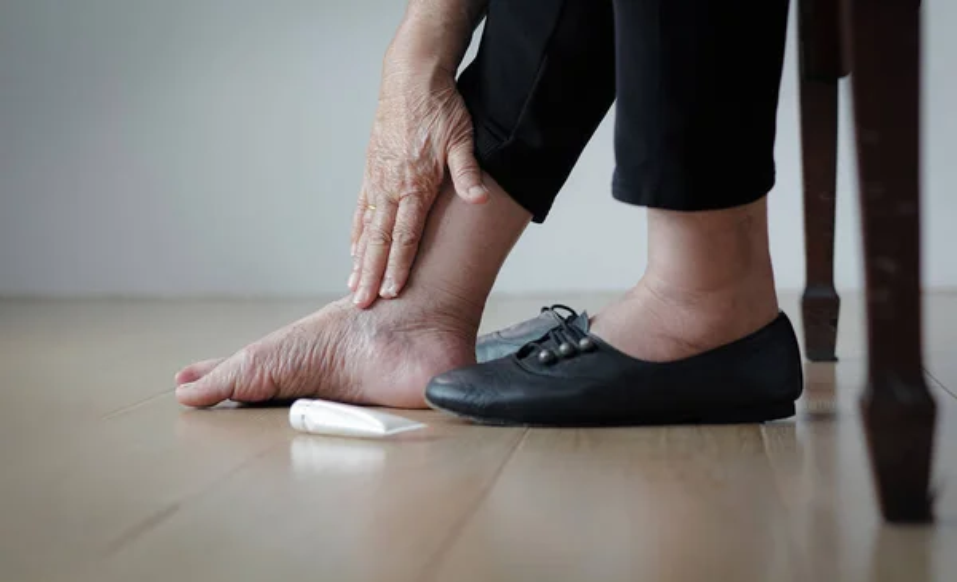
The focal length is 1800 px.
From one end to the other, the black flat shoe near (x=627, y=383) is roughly 243 mm.
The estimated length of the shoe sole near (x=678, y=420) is 234 mm.
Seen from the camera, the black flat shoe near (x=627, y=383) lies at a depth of 1160 mm.
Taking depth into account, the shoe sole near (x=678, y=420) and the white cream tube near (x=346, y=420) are 215 mm apart.
